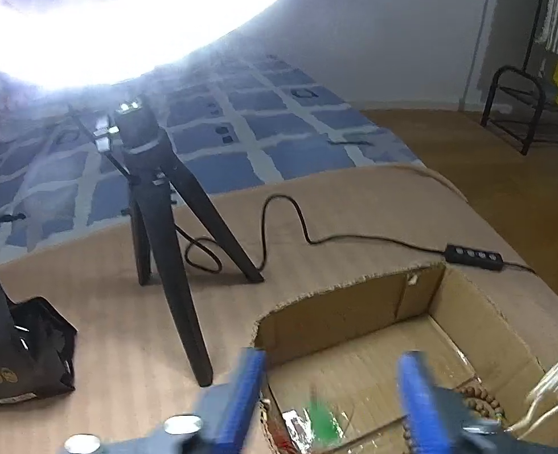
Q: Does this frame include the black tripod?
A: yes
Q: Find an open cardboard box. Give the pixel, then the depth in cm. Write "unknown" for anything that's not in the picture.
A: [352, 303], 24.7 cm
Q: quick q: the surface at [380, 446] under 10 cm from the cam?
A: no
